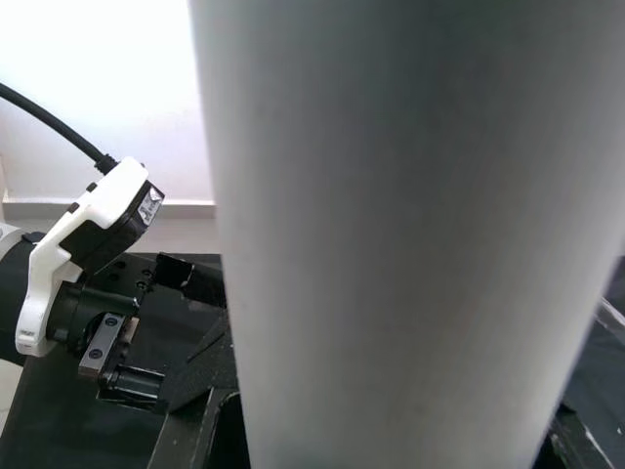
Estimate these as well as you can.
The range from the camera to pixel (238, 145) is 45 millimeters.
The range from the camera to pixel (423, 323) is 47 millimeters.
The range from the camera to pixel (289, 213) is 45 millimeters.
The range from the camera to pixel (598, 435) is 352 millimeters.
The range from the camera to pixel (374, 271) is 45 millimeters.
The range from the camera to pixel (584, 408) is 372 millimeters.
Pixel (470, 413) has a depth from the camera of 54 millimeters.
A straight line from pixel (238, 145) to pixel (470, 413) would be 47 millimeters long.
